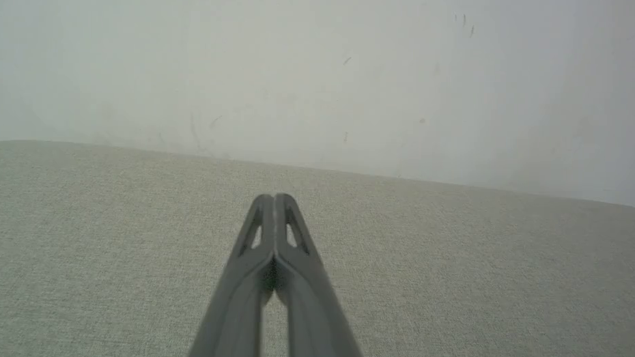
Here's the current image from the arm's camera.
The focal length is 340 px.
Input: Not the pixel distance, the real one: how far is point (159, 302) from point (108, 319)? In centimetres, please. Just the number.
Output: 3.2
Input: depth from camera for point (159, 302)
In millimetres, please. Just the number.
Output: 226
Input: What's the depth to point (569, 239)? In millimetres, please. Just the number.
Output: 378
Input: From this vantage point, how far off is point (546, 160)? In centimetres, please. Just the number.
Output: 68.1
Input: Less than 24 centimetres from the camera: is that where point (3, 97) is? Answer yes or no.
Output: no
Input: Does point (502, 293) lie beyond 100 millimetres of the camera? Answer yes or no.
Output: yes
